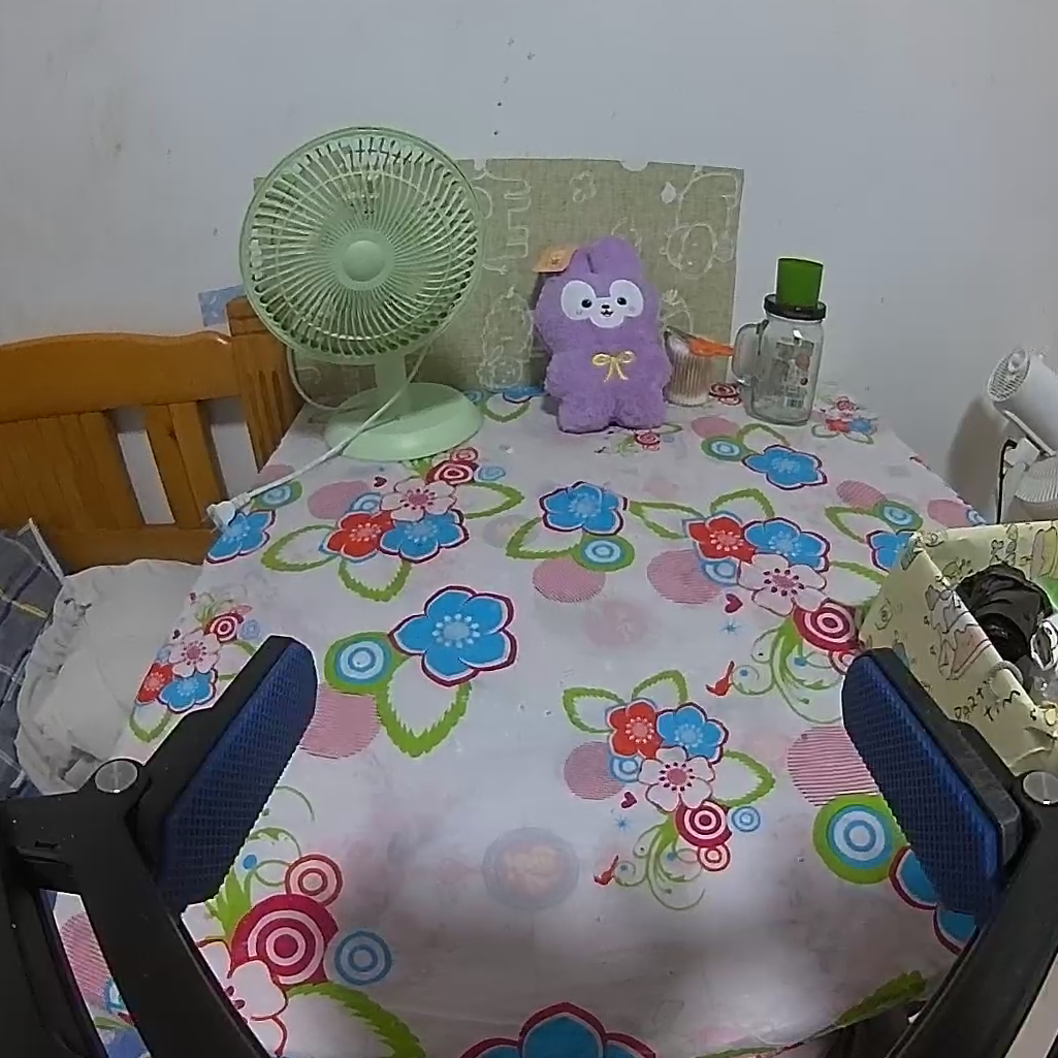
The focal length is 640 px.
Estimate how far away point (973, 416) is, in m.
0.92
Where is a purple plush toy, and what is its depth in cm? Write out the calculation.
Pixel: (600, 310)
Endpoints: (545, 345), (659, 327)
Apparent size = √((659 - 545)² + (345 - 327)²) = 115 px
Physical size ≈ 12.6 cm
Depth = focal length × physical size / apparent size = 640 × 12.6 / 115 = 70.1 cm
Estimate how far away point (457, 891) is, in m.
0.25
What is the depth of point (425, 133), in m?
0.65
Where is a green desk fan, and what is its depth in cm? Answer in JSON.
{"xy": [359, 231], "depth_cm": 47.7}
